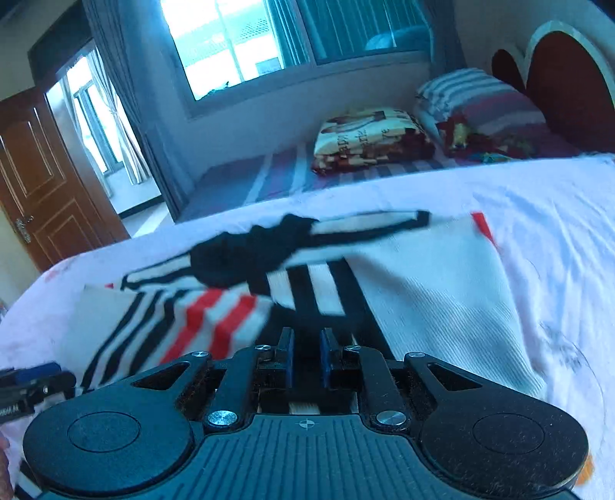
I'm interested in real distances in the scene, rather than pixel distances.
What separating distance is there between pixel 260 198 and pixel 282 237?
2.952 feet

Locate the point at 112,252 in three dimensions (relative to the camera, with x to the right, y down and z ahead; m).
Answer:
(-0.373, -0.026, 0.456)

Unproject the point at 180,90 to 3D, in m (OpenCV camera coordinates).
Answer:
(-0.800, -1.112, 1.429)

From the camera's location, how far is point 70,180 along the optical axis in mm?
1592

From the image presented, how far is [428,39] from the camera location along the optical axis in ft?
4.177

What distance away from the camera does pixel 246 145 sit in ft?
5.343

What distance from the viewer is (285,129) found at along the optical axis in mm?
1569

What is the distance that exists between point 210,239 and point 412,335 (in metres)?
0.265

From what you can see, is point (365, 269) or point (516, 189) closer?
point (365, 269)

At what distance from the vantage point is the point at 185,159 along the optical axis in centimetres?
167.0

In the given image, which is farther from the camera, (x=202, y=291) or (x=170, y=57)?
(x=170, y=57)

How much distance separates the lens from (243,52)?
1.425m

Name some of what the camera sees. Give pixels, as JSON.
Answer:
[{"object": "brown panelled door", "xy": [42, 192]}]

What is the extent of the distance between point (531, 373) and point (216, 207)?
126.4cm

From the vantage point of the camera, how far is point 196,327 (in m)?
0.226

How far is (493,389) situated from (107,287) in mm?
433

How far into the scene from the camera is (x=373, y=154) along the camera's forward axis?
1.038 m
